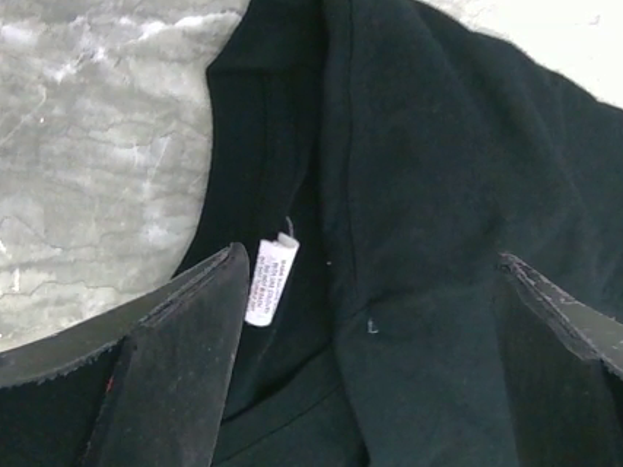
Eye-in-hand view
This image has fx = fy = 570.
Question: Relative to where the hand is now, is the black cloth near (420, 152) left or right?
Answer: Right.

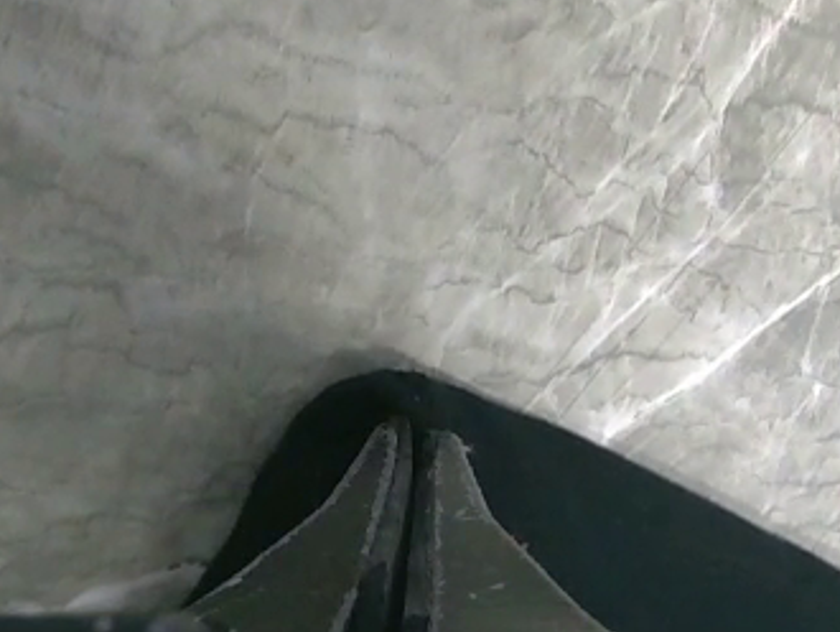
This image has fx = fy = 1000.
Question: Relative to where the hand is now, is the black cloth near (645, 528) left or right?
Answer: Right.

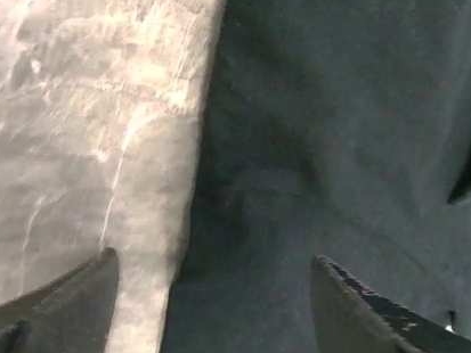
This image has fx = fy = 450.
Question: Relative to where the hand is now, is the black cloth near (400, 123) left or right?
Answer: Right.

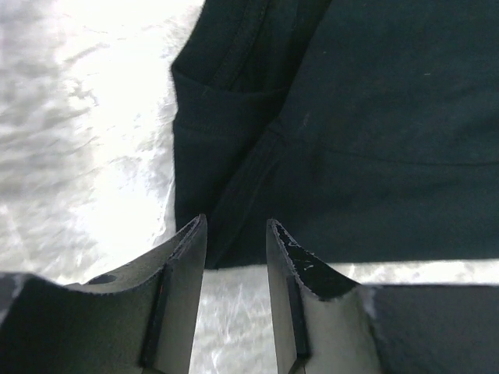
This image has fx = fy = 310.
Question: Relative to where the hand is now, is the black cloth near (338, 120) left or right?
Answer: Right.

